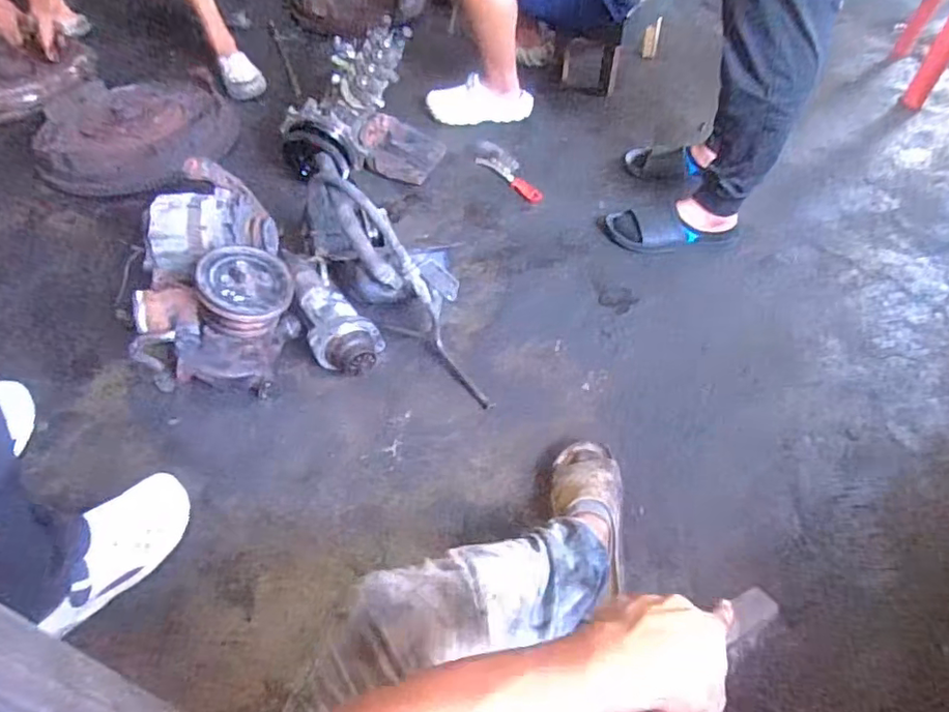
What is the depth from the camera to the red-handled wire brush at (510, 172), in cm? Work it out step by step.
Edges: (476, 145), (544, 197)
Physical size across the line of sight ≈ 21.5 cm
Size in pixels = √((544 − 476)² + (197 − 145)²) = 86 px
Focal length ≈ 590 px
Distance = focal length × physical size ÷ size in pixels = 590 × 21.5 ÷ 86 = 147.5 cm
